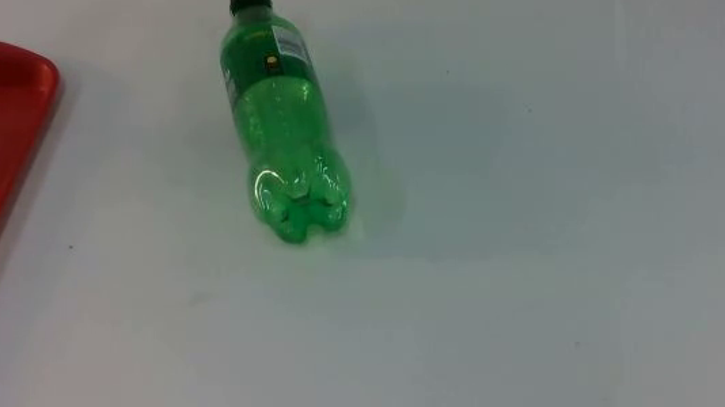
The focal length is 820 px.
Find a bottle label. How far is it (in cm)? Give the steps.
Location: (269, 50)
Opposite edges: (223, 73), (305, 48)
Apparent size = √((305 − 223)² + (73 − 48)²) = 86 px
True size ≈ 5.6 cm
Depth = focal length × true size ÷ apparent size = 820 × 5.6 ÷ 86 = 53.4 cm
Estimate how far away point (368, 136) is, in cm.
57.8
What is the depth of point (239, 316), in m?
0.484
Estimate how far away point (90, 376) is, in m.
0.462
